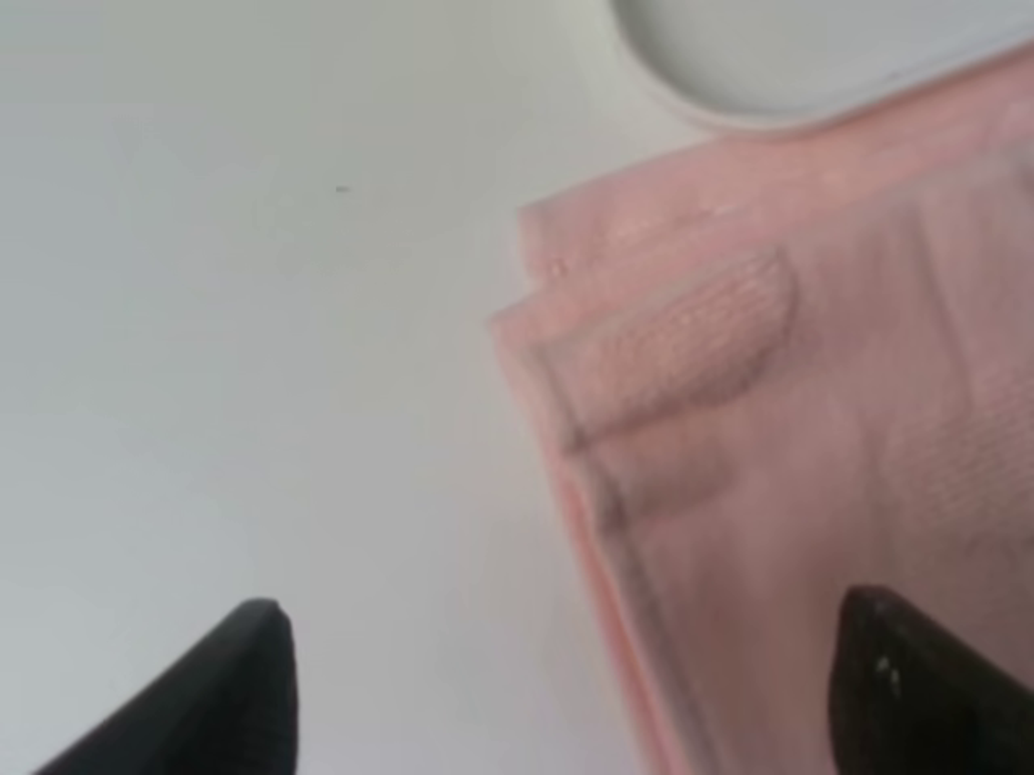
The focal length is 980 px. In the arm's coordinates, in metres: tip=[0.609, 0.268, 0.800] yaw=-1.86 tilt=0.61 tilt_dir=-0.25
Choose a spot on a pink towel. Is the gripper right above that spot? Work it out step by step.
Pink towel: at (761, 451)
Spot straight below the gripper: (552, 622)
Gap right in the image: about 0.035 m
Gap up in the image: about 0.028 m
Image right, in the arm's axes = (cos(yaw), sin(yaw)) = (cos(-1.86), sin(-1.86)) = (-0.285, -0.958)
Image up, in the arm's axes = (-sin(yaw), cos(yaw)) = (0.958, -0.285)
Move = gap right * image right + gap up * image up = 0.035 * (-0.285, -0.958) + 0.028 * (0.958, -0.285) = (0.017, -0.042) m
New position = tip + move = (0.609, 0.268) + (0.017, -0.042) = (0.626, 0.226) m
Distance to move = sqrt(0.017^2 + (-0.042)^2) = 0.045 m
Lined up (within 0.02 m)? 0.045 >= 0.02, so no
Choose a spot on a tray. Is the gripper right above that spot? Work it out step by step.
Tray: at (808, 55)
Spot straight below the gripper: (552, 622)
Gap right in the image: about 0.047 m
Gap up in the image: about 0.101 m
Image right, in the arm's axes = (cos(yaw), sin(yaw)) = (cos(-1.86), sin(-1.86)) = (-0.285, -0.958)
Image up, in the arm's axes = (-sin(yaw), cos(yaw)) = (0.958, -0.285)
Move = gap right * image right + gap up * image up = 0.047 * (-0.285, -0.958) + 0.101 * (0.958, -0.285) = (0.083, -0.074) m
New position = tip + move = (0.609, 0.268) + (0.083, -0.074) = (0.692, 0.194) m
Distance to move = sqrt(0.083^2 + (-0.074)^2) = 0.111 m
Lined up (within 0.02 m)? 0.111 >= 0.02, so no
